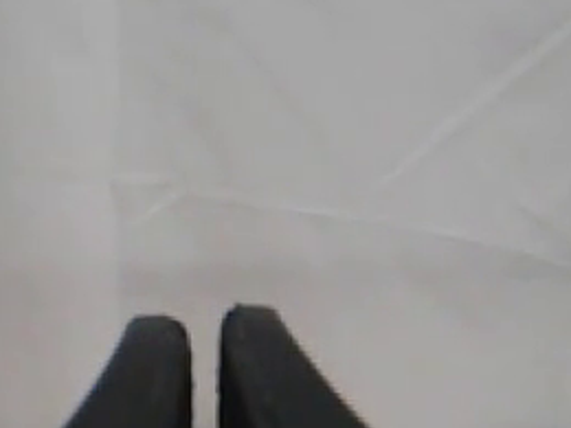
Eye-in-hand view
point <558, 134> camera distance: 65.3 cm
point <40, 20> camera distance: 64.1 cm
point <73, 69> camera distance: 65.1 cm
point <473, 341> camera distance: 69.4 cm
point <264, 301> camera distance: 69.3 cm
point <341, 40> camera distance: 64.1 cm
